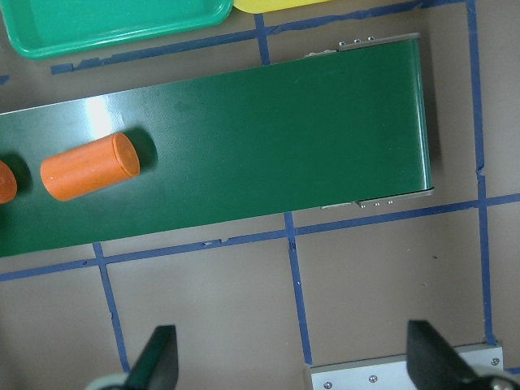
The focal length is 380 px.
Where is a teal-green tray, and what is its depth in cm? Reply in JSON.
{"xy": [45, 28], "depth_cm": 42.9}
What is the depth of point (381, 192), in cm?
38.7
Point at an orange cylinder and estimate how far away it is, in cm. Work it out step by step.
Location: (76, 172)
Edge pixels: (44, 184), (135, 151)
Apparent span = sqrt((135 - 44)**2 + (184 - 151)**2) = 97 px
Actual span ~ 9.2 cm
Depth = focal length * actual span / apparent span = 380 * 9.2 / 97 = 36.0 cm
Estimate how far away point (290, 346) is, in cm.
50.2
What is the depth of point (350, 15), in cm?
42.5
